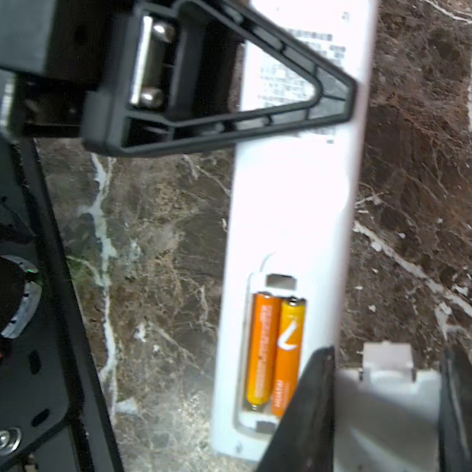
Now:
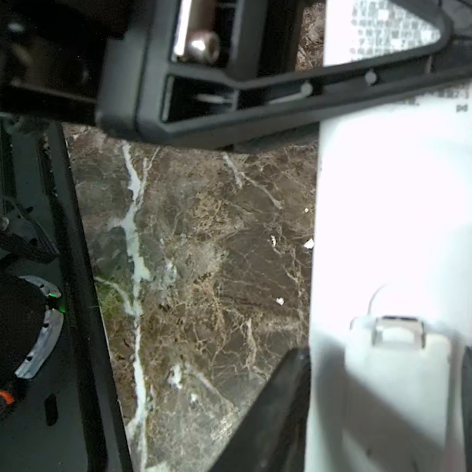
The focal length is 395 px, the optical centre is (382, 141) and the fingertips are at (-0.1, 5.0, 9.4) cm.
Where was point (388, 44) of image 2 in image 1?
[283, 94]
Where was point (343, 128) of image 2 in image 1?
[251, 151]
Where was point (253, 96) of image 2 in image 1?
[183, 131]
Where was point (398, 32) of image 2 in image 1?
[290, 87]
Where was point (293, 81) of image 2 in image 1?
[211, 122]
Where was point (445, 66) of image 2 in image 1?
[316, 116]
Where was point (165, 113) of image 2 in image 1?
[125, 140]
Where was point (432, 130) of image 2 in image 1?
[310, 156]
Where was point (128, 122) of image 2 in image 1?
[100, 145]
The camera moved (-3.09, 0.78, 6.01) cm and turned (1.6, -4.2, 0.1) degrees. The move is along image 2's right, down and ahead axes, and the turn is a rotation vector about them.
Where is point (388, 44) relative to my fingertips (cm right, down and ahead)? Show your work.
In image 1: (283, 94)
Lens distortion: small
With the camera's turn undone = (283, 94) rotated by (-1.6, 4.2, -0.1) degrees = (313, 106)
Parallax in x = 313 - 388 = -75 px
Pixels from centre = 313 - 382 = -69 px
Depth = (focal length * move right - pixels from centre * move ahead) / parallax = (395 * (-3.09) - (-69) * 6.01) / (-75) = (-1220.55 - (-414.69)) / (-75) = -805.86 / (-75) = 10.7 cm
Right of the camera = (x - centre x) * depth / focal length = (388 - 382) * 10.7 / 395 = 0.2 cm
Down from the camera = (y - centre y) * depth / focal length = (44 - 141) * 10.7 / 395 = -2.6 cm
Offset = (right, down, depth) - fingertips = (0.2, -2.6, 10.7) - (-0.1, 5.0, 9.4) = (0.3, -7.6, 1.3) cm
Between the fingers? no
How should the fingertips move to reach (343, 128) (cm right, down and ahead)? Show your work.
In image 1: (251, 151)
Lens distortion: small
With the camera's turn undone = (251, 151) rotated by (-1.6, 4.2, -0.1) degrees = (282, 162)
Parallax in x = 282 - 343 = -61 px
Pixels from centre = 282 - 382 = -100 px
Depth = (focal length * move right - pixels from centre * move ahead) / parallax = (395 * (-3.09) - (-100) * 6.01) / (-61) = (-1220.55 - (-601)) / (-61) = -619.55 / (-61) = 10.2 cm
Right of the camera = (x - centre x) * depth / focal length = (343 - 382) * 10.2 / 395 = -1.0 cm
Down from the camera = (y - centre y) * depth / focal length = (128 - 141) * 10.2 / 395 = -0.3 cm
Offset = (right, down, depth) - fingertips = (-1.0, -0.3, 10.2) - (-0.1, 5.0, 9.4) = (-0.9, -5.3, 0.8) cm
Between the fingers? no
